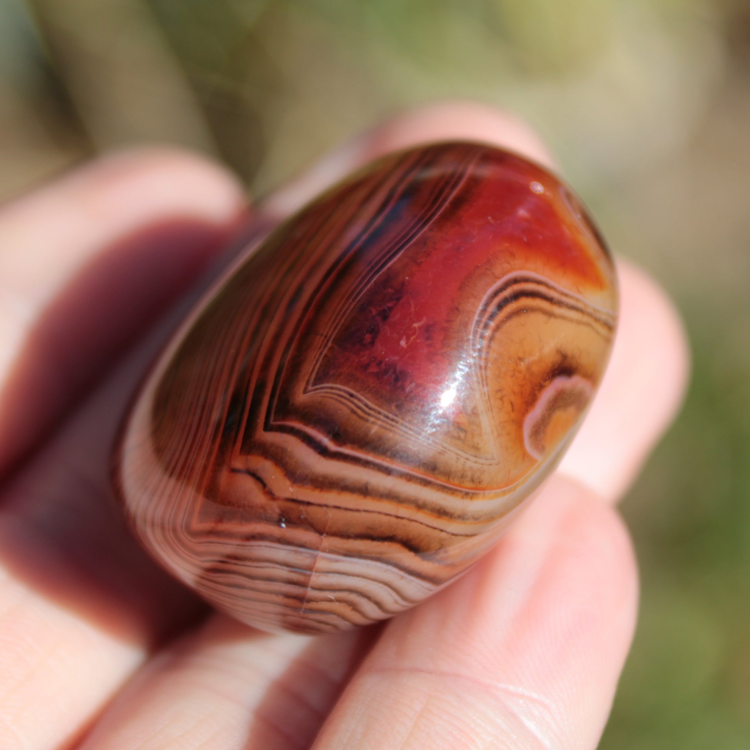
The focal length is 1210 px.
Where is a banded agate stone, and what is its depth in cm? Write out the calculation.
Location: (373, 390)
Opposite edges: (181, 577), (571, 195)
Span in pixels = √((571 - 181)² + (577 - 195)²) = 546 px
True span ≈ 3.8 cm
Depth = focal length · true span / span in pixels = 1210 · 3.8 / 546 = 8.4 cm
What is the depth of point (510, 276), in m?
0.084
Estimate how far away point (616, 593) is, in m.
0.094
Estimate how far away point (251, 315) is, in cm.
8.7
